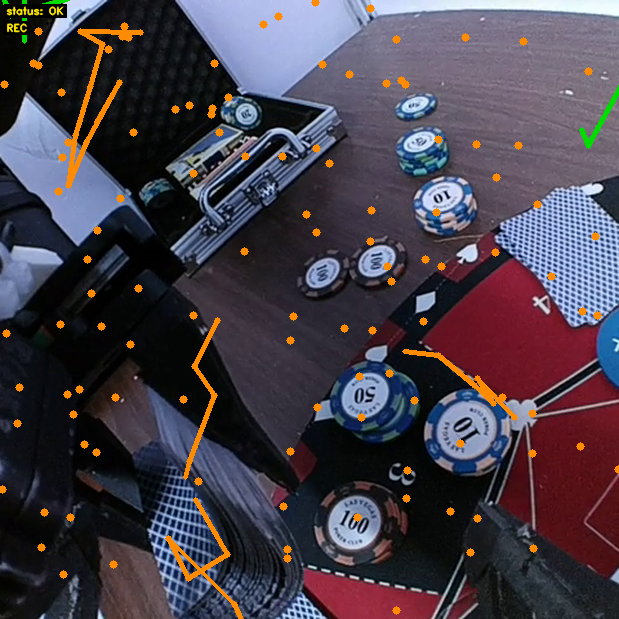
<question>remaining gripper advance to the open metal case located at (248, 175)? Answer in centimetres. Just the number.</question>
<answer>32.3</answer>
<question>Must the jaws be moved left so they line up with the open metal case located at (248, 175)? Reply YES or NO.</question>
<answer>YES</answer>
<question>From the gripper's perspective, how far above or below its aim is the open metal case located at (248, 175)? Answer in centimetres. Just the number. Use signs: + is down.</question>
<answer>-4.3</answer>
